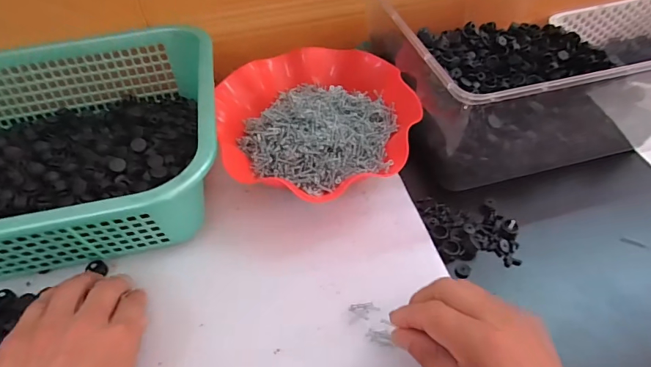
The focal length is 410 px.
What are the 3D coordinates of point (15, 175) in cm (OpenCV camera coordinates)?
(-33.1, -0.8, 43.9)

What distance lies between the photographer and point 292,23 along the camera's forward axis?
604mm

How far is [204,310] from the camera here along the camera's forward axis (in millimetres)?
363

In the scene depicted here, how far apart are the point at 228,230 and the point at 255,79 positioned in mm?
199

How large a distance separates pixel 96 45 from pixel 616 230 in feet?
2.046

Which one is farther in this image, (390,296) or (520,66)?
(520,66)

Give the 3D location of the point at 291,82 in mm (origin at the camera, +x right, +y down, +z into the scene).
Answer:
(-43, -128, 524)

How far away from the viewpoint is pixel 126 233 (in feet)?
1.189

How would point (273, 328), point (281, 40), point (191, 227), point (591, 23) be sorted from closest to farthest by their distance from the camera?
point (273, 328)
point (191, 227)
point (281, 40)
point (591, 23)

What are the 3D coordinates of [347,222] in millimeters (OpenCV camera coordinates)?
(23, 40, 417)

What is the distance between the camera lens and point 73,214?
31.3cm

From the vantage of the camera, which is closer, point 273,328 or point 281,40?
point 273,328

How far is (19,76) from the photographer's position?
0.511 m

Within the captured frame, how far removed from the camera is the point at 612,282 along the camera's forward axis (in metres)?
0.371

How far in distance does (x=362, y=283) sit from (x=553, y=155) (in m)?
0.245

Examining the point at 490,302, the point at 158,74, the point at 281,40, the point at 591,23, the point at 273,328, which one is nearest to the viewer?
the point at 490,302

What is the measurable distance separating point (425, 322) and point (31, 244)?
12.82 inches

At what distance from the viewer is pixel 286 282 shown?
1.242ft

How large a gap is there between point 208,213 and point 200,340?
0.136m

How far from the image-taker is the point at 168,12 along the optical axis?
1.759ft

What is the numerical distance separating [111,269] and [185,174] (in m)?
0.144

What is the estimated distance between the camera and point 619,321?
347mm

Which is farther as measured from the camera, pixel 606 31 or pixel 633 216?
pixel 606 31
